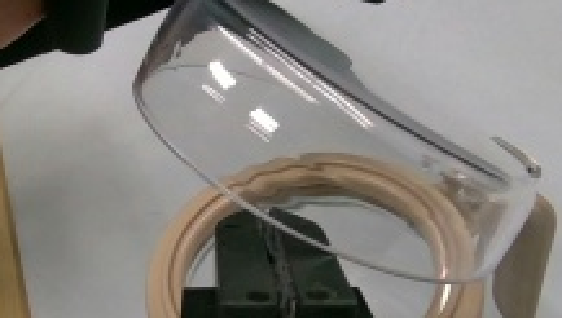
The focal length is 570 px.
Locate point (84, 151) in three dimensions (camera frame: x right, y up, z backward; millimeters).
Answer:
(-118, 5, -330)

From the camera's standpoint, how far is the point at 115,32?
17.26 inches

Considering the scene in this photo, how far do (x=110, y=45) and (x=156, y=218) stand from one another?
19.6 cm

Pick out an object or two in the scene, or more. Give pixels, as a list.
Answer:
- beige ring [187,257]

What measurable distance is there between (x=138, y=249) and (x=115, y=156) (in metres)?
0.077

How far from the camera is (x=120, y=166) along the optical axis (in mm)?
315

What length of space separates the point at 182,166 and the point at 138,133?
0.152ft

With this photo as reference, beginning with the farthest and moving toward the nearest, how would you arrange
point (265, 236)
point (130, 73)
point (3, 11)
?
point (130, 73) > point (3, 11) > point (265, 236)

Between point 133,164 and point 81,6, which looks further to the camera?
point 133,164

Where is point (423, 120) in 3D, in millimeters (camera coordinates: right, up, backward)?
(75, 20, -314)

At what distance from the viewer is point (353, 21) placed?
0.402 meters

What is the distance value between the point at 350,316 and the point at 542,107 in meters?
0.269

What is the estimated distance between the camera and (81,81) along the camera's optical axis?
0.389m

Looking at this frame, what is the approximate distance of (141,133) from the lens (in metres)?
0.336

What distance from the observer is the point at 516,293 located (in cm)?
17.9

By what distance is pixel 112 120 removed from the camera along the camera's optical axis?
349mm

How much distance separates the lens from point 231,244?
93mm

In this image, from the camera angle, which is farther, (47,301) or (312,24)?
(312,24)
